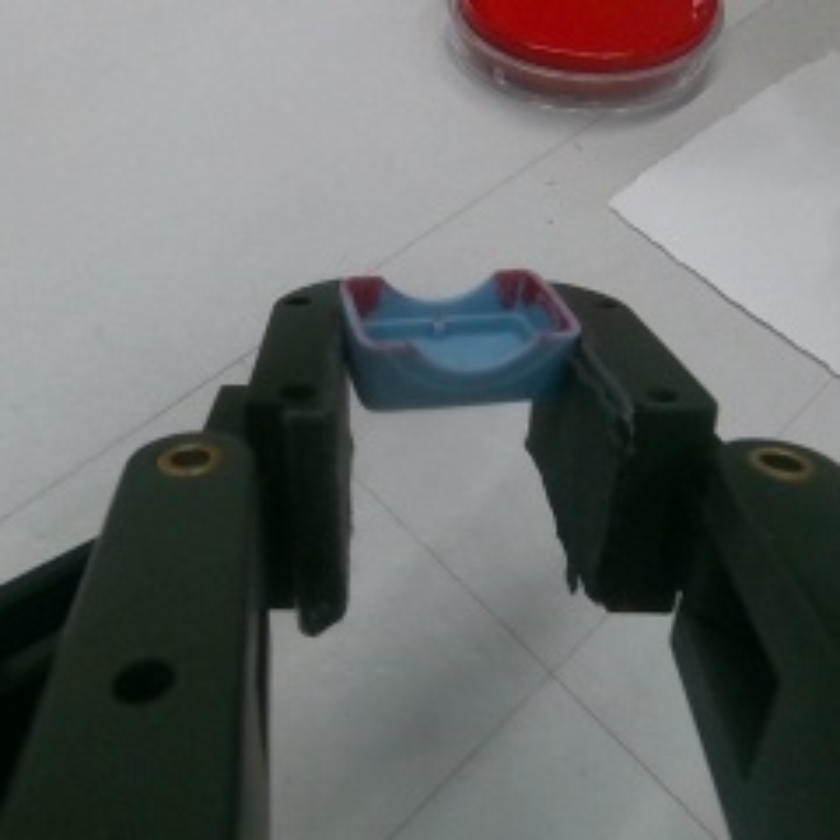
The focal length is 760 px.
Need depth of the small blue cap from the camera.
I'd estimate 8.2 cm.
Determine the length of the small blue cap.
I'd say 2.5 cm.
